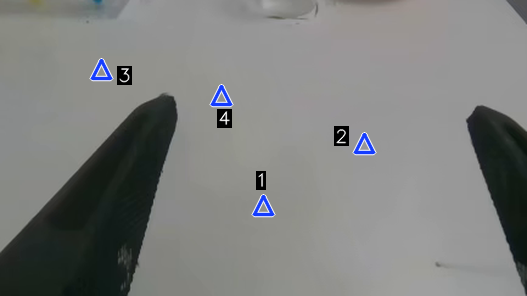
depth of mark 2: 30.8 cm
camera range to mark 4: 35.6 cm
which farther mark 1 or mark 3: mark 3
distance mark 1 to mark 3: 22.8 cm
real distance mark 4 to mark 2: 13.4 cm
